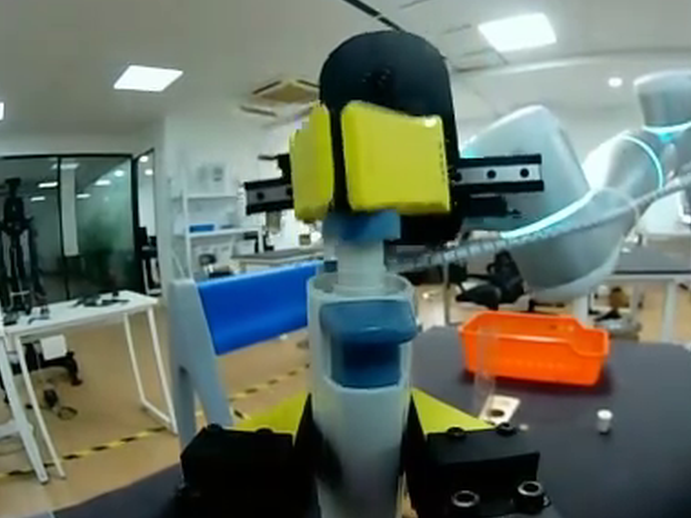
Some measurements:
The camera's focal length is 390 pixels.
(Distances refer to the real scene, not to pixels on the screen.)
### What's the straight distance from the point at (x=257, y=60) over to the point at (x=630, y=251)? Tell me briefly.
Best guess: 11.6 feet.

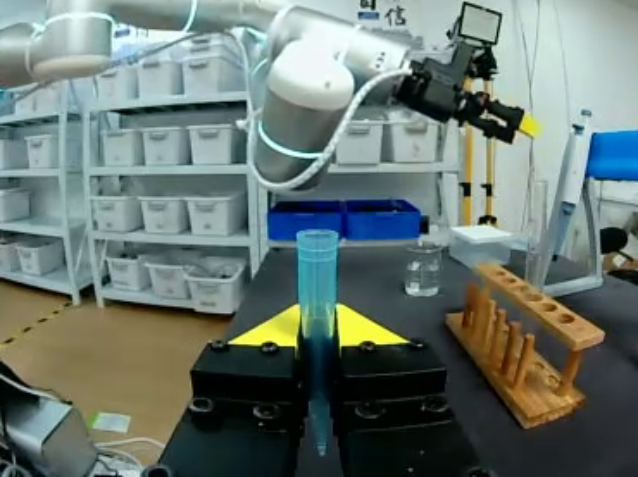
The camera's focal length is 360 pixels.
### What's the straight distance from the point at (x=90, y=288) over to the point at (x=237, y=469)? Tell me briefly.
Best guess: 10.0 feet.

